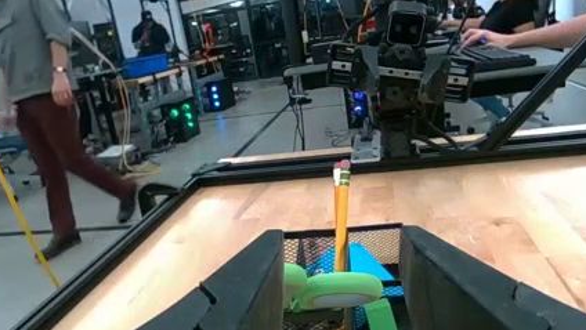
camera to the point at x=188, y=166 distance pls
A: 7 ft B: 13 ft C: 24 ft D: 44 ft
B

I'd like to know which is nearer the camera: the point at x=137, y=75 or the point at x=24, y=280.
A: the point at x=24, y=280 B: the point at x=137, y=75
A

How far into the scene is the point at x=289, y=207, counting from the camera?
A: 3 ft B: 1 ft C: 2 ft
C

